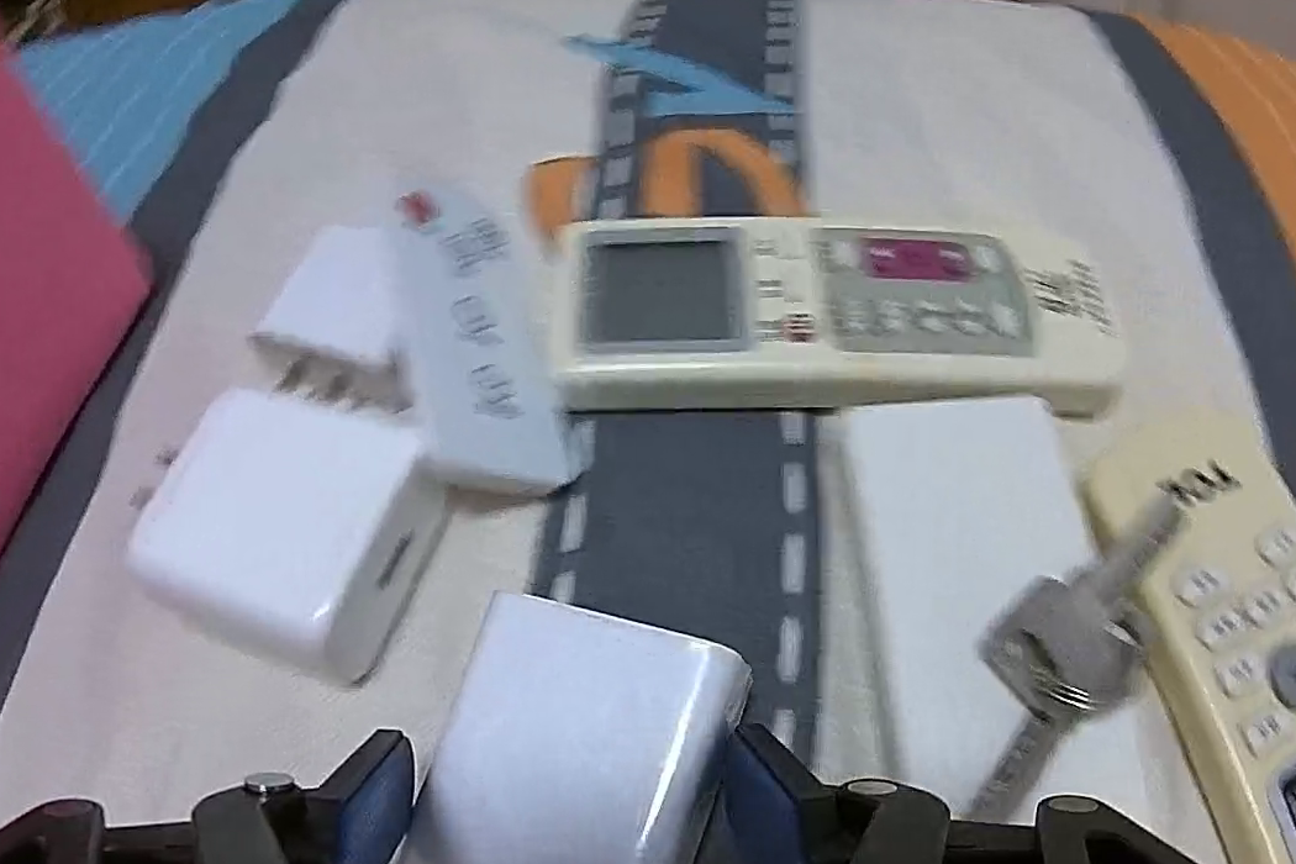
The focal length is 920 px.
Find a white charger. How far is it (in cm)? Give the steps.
Location: (291, 525)
Edge pixels: (232, 642), (347, 412)
Size in pixels = √((347 - 232)² + (642 - 412)²) = 257 px
Actual size ≈ 5.3 cm
Depth = focal length · actual size / size in pixels = 920 · 5.3 / 257 = 19.0 cm
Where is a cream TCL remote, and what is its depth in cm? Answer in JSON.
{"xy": [1265, 669], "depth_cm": 14.8}
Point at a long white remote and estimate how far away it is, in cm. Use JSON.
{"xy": [806, 312], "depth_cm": 19.8}
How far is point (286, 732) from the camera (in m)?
0.181
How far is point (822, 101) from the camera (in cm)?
25.4
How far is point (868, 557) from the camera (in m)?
0.175
